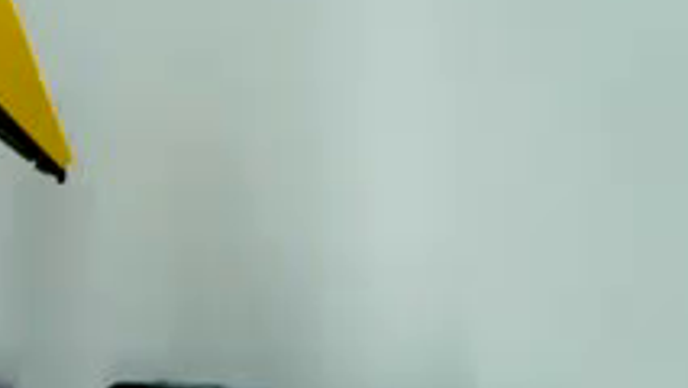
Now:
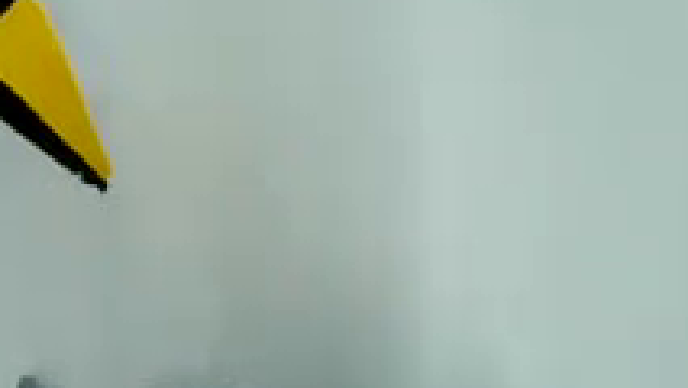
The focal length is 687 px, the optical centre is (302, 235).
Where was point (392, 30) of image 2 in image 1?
[357, 12]
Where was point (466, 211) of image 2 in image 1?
[431, 200]
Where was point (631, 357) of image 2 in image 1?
[593, 349]
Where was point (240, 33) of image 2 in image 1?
[200, 9]
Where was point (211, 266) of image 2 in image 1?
[167, 252]
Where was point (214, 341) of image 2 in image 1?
[171, 330]
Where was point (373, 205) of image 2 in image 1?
[335, 191]
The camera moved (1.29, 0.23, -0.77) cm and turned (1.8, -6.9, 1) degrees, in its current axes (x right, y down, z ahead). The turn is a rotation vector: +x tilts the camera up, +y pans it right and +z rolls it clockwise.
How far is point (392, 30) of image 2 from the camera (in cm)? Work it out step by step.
Same point in image 1: (357, 12)
Lens distortion: too large to triangulate
Estimated depth ≈ 22.7 cm
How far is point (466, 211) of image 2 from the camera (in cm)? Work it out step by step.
Same point in image 1: (431, 200)
Lens distortion: small
Without the rotation = (431, 200) rotated by (-1.8, 6.9, -1) degrees = (518, 218)
Shift in x = 518 - 466 = 52 px
Pixels from centre = 518 - 302 = 216 px
Depth = (focal length · move right - pixels from centre · move ahead) / shift = (687 · 1.29 - 216 · (-0.77)) / 52 = (886.23 - (-166.32)) / 52 = 1052.55 / 52 = 20.2 cm
